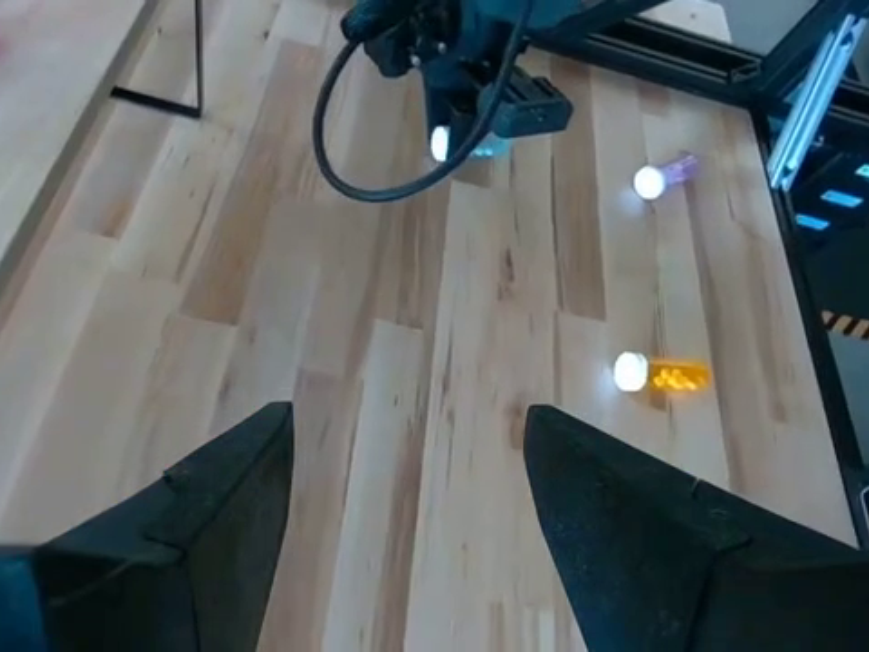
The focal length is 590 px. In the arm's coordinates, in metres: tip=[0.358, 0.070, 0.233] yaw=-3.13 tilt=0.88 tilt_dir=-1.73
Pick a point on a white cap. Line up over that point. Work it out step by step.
White cap: pixel (630, 368)
Where the gripper would land: (300, 583)
Offset right in the image: about 0.226 m
Offset up in the image: about 0.143 m
Image right, in the arm's axes = (cos(yaw), sin(yaw)) = (cos(-3.13), sin(-3.13)) = (-1.000, -0.012)
Image up, in the arm's axes = (-sin(yaw), cos(yaw)) = (0.012, -1.000)
Move = offset right * image right + offset up * image up = 0.226 * (-1.000, -0.012) + 0.143 * (0.012, -1.000) = (-0.224, -0.146) m
Goal = tip + move = (0.358, 0.070) + (-0.224, -0.146) = (0.134, -0.076) m
Distance to move = sqrt((-0.224)^2 + (-0.146)^2) = 0.267 m
Already lined up (within 0.02 m)? 0.267 >= 0.02, so no
